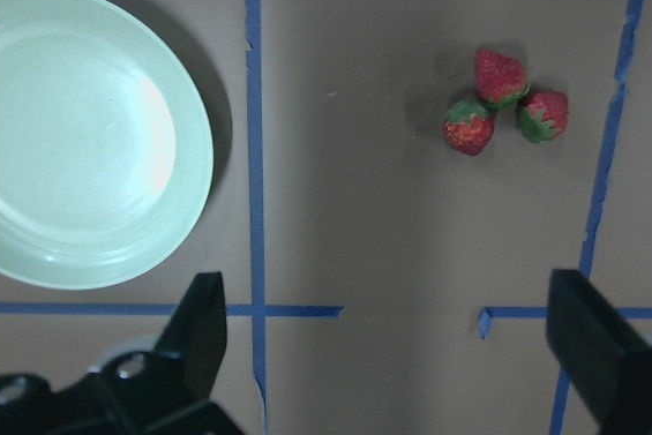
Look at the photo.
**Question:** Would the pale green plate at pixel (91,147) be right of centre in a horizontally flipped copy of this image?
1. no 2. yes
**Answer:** 2. yes

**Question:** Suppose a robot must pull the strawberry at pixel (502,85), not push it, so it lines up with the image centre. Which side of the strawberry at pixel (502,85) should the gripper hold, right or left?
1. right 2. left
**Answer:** 2. left

